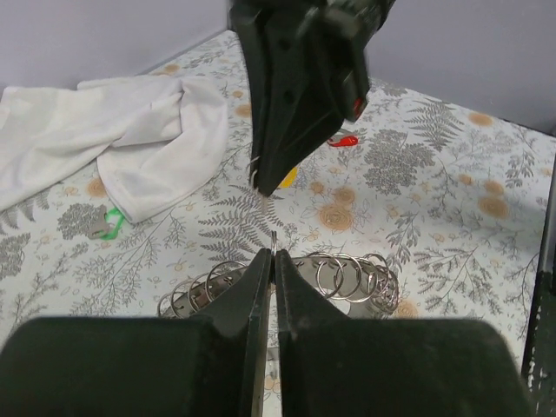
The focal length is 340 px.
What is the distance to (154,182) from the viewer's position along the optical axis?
1.444ft

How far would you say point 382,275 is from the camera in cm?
38.1

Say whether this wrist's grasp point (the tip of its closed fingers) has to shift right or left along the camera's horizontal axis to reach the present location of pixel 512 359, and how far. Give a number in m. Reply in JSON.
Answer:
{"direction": "right", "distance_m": 0.027}

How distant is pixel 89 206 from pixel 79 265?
89 mm

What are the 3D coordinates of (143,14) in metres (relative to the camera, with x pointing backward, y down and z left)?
(-0.629, -0.374, 0.256)

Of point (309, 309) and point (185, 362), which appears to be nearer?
point (185, 362)

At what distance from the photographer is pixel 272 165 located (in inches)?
9.26

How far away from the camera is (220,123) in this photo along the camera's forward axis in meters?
0.504

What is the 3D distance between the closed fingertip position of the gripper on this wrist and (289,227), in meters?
0.272

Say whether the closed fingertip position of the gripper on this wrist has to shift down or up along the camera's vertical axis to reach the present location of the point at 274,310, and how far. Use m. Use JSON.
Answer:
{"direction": "down", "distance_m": 0.082}

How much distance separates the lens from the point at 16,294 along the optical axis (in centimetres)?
34.9

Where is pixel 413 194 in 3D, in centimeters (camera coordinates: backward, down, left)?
(-46.7, -2.6, -18.4)

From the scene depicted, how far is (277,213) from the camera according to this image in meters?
0.434

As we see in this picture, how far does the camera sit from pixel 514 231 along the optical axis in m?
0.430

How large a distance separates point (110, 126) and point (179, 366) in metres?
0.526

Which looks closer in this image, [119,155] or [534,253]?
[534,253]

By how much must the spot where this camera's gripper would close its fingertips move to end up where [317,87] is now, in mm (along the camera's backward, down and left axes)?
(-59, -96, -27)

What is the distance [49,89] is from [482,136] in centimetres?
69.8

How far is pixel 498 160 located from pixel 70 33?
706 millimetres

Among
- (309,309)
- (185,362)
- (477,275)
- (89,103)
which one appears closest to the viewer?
(185,362)

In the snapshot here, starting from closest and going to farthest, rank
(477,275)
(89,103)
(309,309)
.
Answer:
(309,309), (477,275), (89,103)

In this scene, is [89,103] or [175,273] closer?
[175,273]

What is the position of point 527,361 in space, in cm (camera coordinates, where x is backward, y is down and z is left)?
(-32.4, 14.5, -24.1)

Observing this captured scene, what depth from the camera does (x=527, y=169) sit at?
509 mm

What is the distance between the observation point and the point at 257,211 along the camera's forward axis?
1.428 ft

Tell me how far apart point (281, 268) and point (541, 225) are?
46.9 cm

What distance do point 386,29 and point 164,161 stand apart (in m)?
0.510
